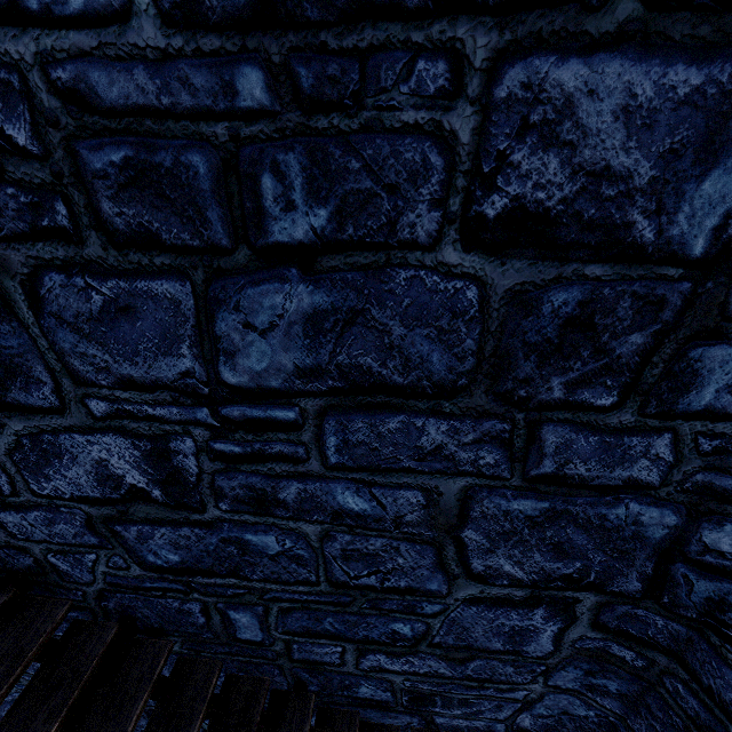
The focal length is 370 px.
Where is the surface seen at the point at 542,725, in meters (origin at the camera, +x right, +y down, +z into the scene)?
(1.48, 3.02, 3.07)

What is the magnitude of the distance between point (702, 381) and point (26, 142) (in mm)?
2637

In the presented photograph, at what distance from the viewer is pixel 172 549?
2.32 meters

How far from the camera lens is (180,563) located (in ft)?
7.83

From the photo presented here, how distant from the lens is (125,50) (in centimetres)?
110

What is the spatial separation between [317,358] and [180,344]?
60cm

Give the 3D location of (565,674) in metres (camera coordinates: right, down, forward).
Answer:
(1.44, 2.22, 2.63)

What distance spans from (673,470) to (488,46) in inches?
73.1

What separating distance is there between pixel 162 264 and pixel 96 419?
0.97 metres

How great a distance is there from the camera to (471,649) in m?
2.58

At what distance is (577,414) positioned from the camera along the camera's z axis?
1.58m

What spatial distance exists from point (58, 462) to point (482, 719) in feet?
12.5

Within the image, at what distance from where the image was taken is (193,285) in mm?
1448

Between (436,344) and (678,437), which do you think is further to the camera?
(678,437)

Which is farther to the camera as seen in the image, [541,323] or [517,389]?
[517,389]

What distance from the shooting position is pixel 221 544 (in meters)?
2.25

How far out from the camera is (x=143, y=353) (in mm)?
1626

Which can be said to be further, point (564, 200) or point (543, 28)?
point (564, 200)

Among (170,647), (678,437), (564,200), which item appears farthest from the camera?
(170,647)

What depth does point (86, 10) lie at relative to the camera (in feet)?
3.50

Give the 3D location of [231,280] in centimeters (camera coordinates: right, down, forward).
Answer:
(-52, -33, 142)

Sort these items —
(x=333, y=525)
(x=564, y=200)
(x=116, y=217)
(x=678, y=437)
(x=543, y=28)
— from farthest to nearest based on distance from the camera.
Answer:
(x=333, y=525) > (x=678, y=437) > (x=116, y=217) > (x=564, y=200) > (x=543, y=28)

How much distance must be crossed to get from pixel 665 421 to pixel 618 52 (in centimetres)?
136
